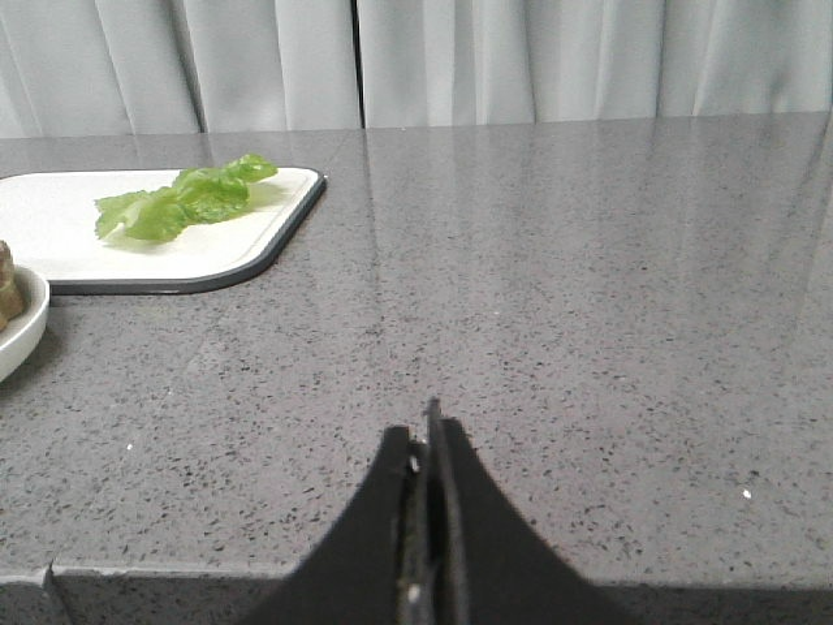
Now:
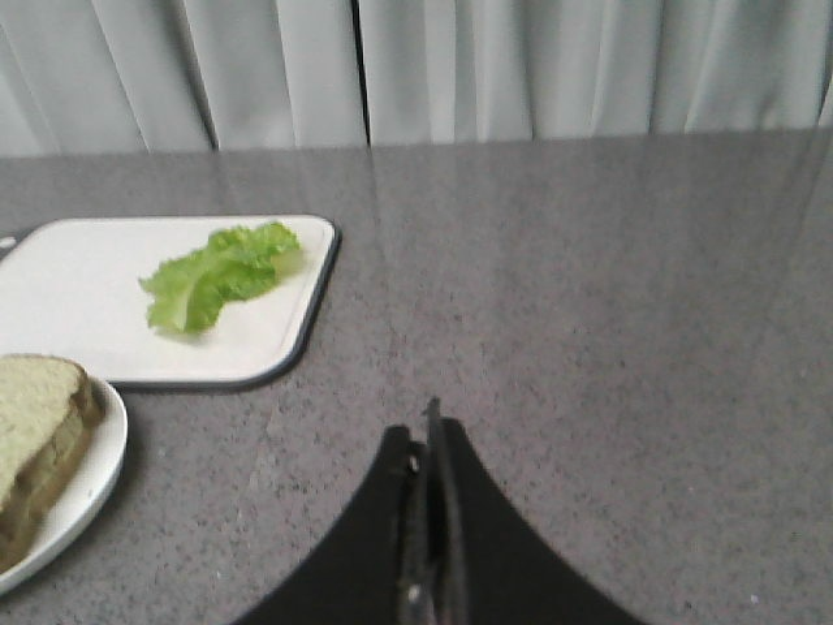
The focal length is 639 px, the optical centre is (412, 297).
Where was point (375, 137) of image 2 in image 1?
[370, 123]
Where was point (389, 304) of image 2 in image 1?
[375, 229]
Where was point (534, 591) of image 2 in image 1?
on the gripper
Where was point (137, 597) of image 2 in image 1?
[18, 468]
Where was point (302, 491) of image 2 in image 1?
[253, 372]
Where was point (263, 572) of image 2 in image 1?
[189, 443]
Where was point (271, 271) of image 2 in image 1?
[243, 192]
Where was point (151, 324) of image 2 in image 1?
[101, 237]
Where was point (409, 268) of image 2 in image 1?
[399, 206]
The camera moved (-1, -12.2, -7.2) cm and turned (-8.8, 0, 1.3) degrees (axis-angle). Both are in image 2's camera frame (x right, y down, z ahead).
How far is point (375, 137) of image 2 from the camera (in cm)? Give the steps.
Same point in image 1: (370, 123)
Lens distortion: small
Corrected for the turn = (370, 123) rotated by (8.8, 0, -1.3) degrees = (362, 13)
Disparity in y = 13 − 137 = -124 px
Pixels from centre = 13 − 297 = -284 px
Depth = (focal length × move down − pixels from centre × move ahead) / disparity = (639 × (-12.2) − (-284) × (-7.2)) / (-124) = (-7795.8 − 2044.8) / (-124) = -9840.6 / (-124) = 79.4 cm
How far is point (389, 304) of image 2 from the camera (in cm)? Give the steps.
Same point in image 1: (375, 229)
Lens distortion: small
Corrected for the turn = (375, 229) rotated by (8.8, 0, -1.3) degrees = (371, 128)
Disparity in y = 128 − 304 = -176 px
Pixels from centre = 128 − 297 = -169 px
Depth = (focal length × move down − pixels from centre × move ahead) / disparity = (639 × (-12.2) − (-169) × (-7.2)) / (-176) = (-7795.8 − 1216.8) / (-176) = -9012.6 / (-176) = 51.2 cm
